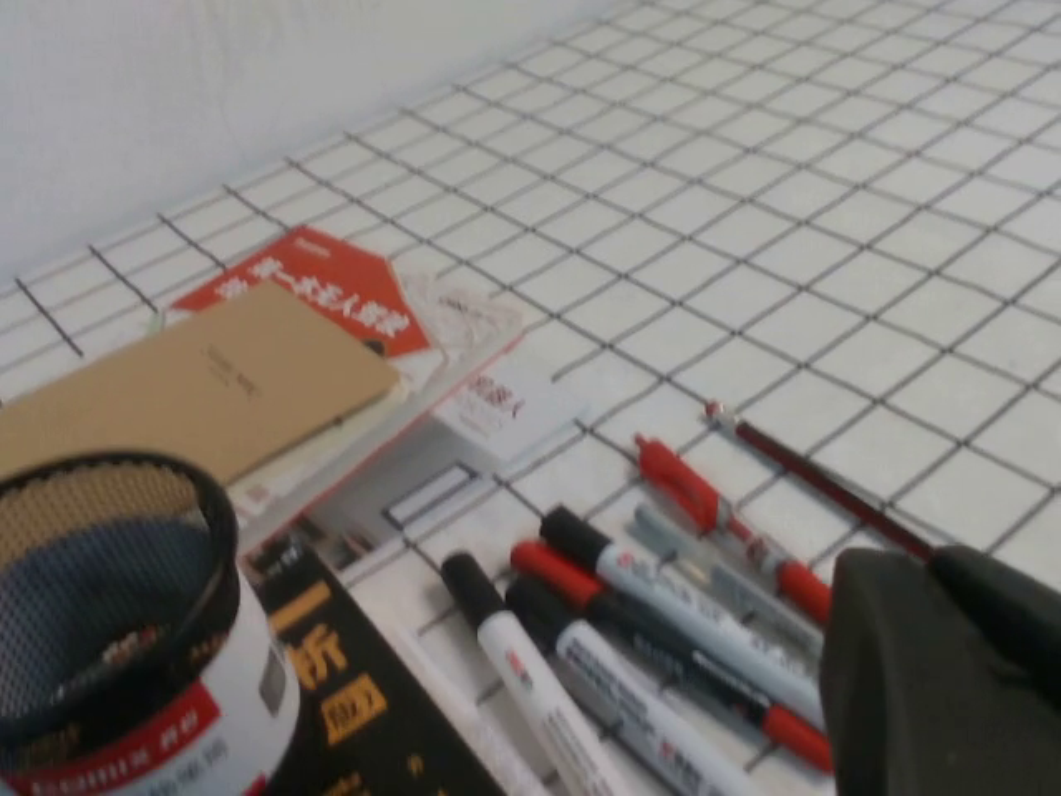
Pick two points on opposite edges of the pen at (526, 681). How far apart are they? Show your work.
Physical size ≈ 1.5 cm
Endpoints: (509, 692), (547, 668)
Apparent size = √((547 - 509)² + (692 - 668)²) = 45 px
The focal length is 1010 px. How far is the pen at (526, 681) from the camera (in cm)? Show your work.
Distance = focal length × physical size / apparent size = 1010 × 1.5 / 45 = 33.7 cm
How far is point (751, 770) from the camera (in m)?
0.314
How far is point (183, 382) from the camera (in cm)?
46.7
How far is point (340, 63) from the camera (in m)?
0.702
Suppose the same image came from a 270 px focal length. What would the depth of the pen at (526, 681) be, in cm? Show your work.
Distance = focal length × physical size / apparent size = 270 × 1.5 / 45 = 9.0 cm
